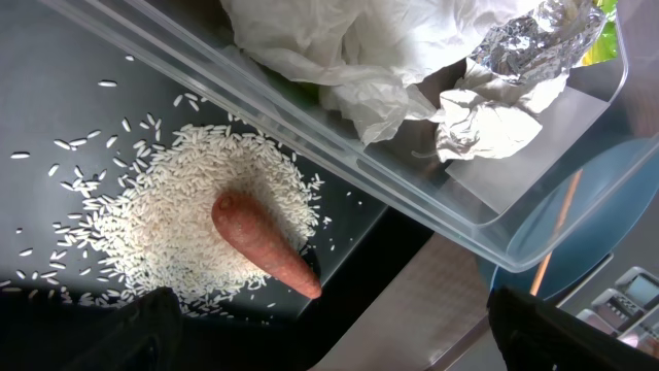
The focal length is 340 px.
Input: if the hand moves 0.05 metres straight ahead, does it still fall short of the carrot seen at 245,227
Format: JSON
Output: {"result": true}
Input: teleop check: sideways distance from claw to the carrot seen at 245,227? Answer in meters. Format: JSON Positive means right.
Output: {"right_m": -0.046}
